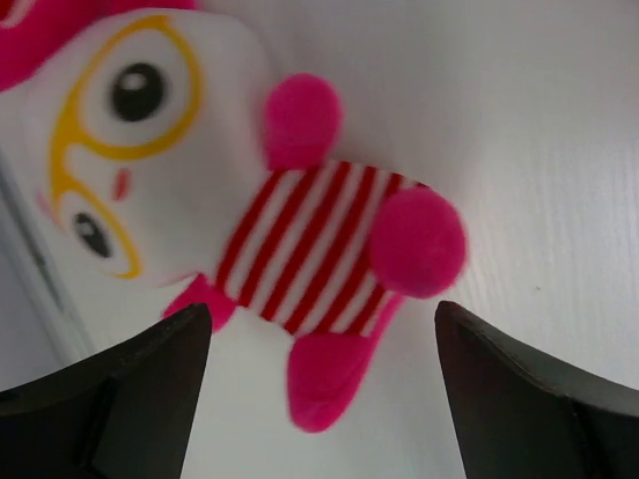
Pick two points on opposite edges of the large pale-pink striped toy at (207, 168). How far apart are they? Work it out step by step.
Real size ≈ 17.5 cm
Edges: (57, 48), (391, 317)
Size in the image = √((391 - 57)² + (317 - 48)²) = 429 px
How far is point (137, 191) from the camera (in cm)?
16.8
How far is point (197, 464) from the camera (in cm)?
30.7
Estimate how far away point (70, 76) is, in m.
0.17
